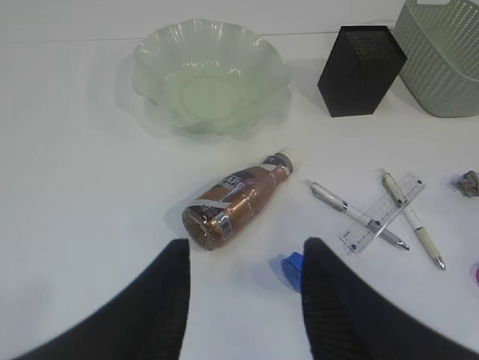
Q: To pick up the coffee bottle, how wide is it across? Use a full sentence.
A: Side to side, the width of the coffee bottle is about 5.5cm.
Q: For my lab report, what is the width of the ruffled green plate? Use a full sentence.
A: For the ruffled green plate, the width is 21.0cm.
Q: What's the overall length of the coffee bottle? Use a full sentence.
A: The object referred to as the coffee bottle is roughly 15.2cm long.
Q: How far from the green basket @ column 441, row 56 is the blue pencil sharpener @ column 292, row 268? Use a full sentence.
A: The direct distance between the blue pencil sharpener and the green basket works out to 38.4cm.
Q: How far away from the viewer does the ruffled green plate sit? Use a full sentence.
A: The distance from the camera to the ruffled green plate comes out to 57.3cm.
Q: Farther one, the green basket or the blue pencil sharpener? Use a full sentence.
A: Of the green basket and the blue pencil sharpener, the camera is farther from the green basket.
